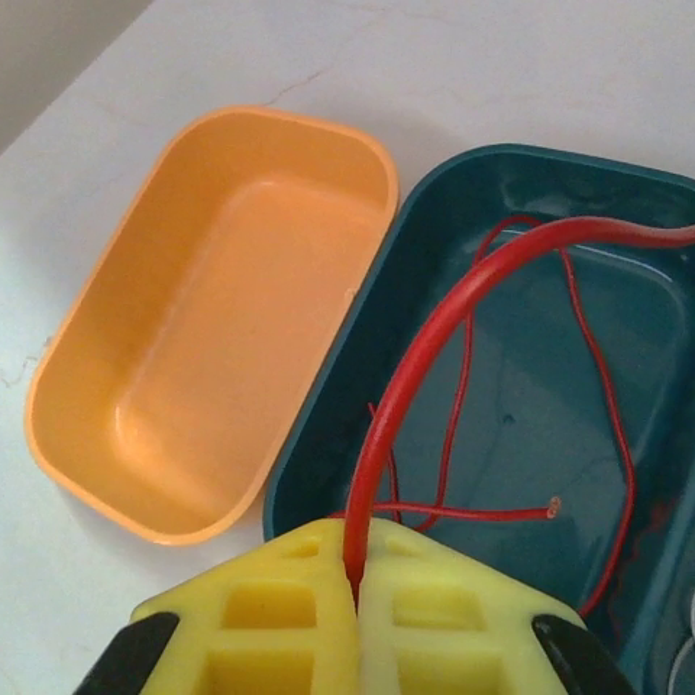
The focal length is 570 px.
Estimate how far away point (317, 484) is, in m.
0.296
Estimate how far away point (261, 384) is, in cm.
35.3
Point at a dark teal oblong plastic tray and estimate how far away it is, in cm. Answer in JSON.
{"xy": [671, 319], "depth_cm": 29.1}
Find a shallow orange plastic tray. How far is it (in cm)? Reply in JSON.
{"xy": [174, 377], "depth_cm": 37.3}
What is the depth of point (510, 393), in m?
0.307
